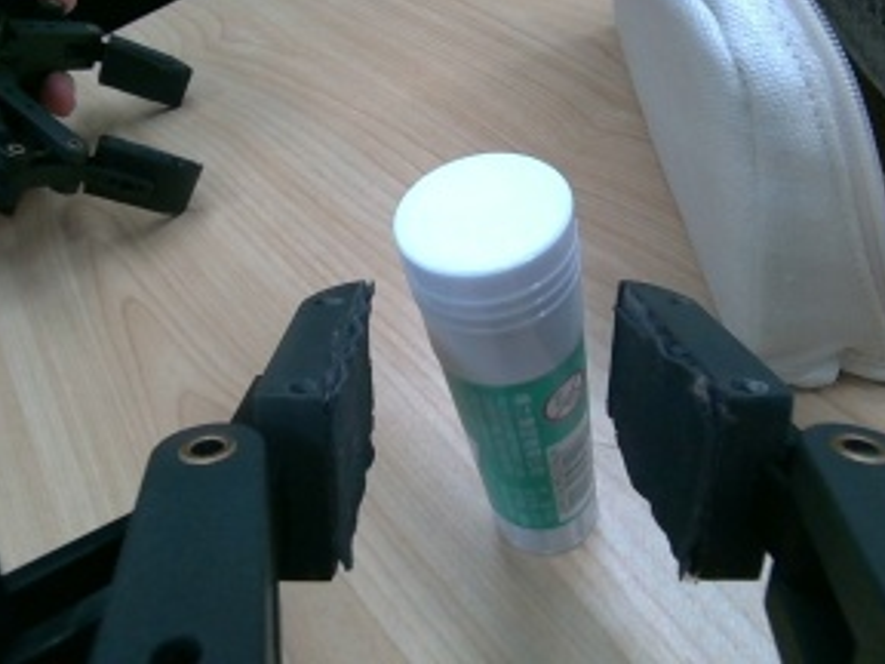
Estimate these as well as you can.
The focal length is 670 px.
Question: Were the pouch exchanged with an item placed at the very middle of the picture, in which direction, right or left, would the pouch be carried?
Answer: left

Question: Should the camera pan left to bring the pouch to the centre of the shot?
Answer: no

